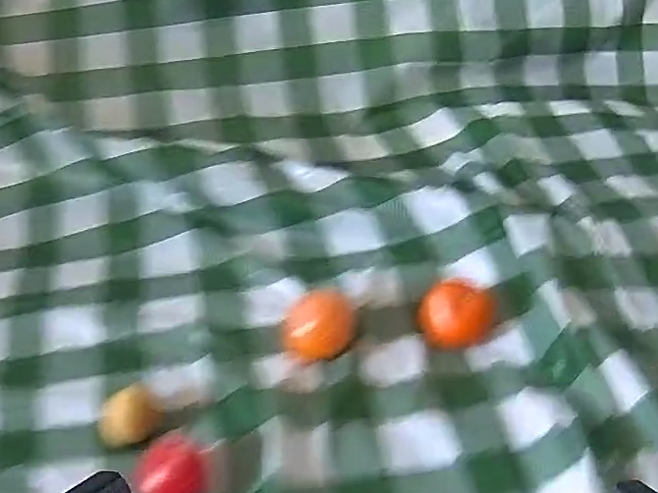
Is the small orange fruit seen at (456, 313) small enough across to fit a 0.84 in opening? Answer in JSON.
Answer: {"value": false}
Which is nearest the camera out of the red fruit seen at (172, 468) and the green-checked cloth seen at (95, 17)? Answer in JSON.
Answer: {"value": "red fruit"}
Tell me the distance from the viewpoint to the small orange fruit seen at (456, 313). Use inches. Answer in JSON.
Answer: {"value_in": 15.4}
